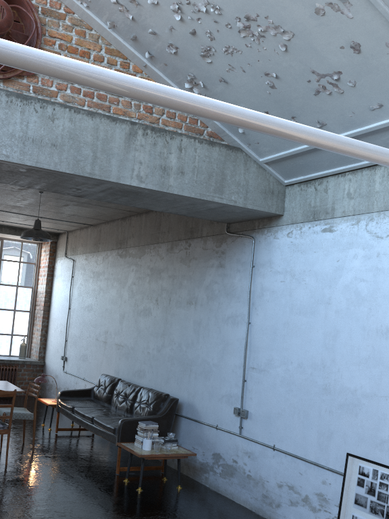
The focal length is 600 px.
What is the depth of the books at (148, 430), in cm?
769.4
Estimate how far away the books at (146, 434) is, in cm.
769.7
